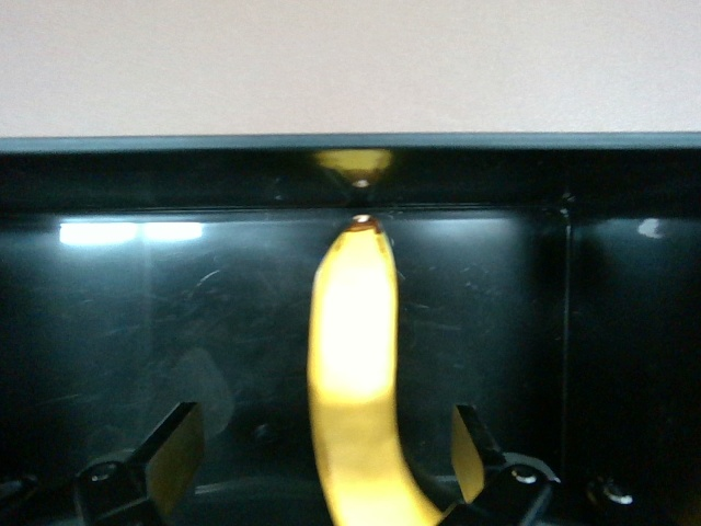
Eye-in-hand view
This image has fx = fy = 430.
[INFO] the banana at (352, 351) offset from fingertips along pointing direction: 0.7 centimetres.
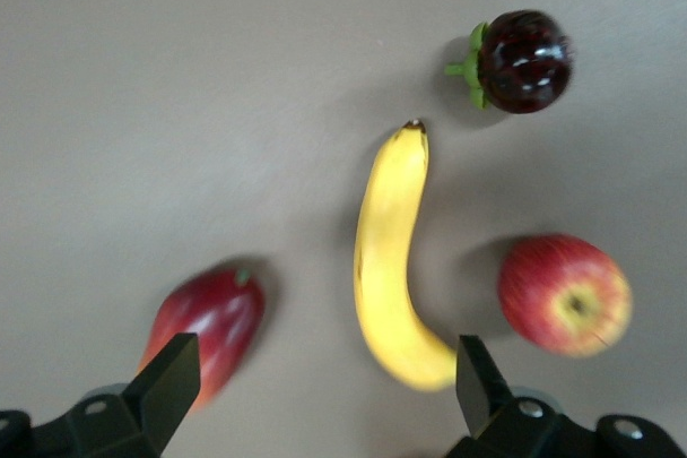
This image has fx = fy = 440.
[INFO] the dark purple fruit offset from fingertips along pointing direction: 9.7 centimetres.
